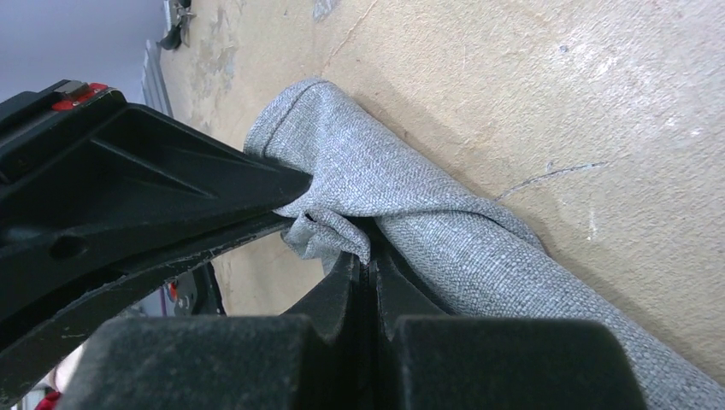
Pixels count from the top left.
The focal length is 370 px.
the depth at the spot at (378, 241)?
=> 5.1 inches from the camera.
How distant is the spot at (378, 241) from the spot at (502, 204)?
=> It's about 1.7 inches.
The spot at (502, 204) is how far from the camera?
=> The depth is 4.6 inches.
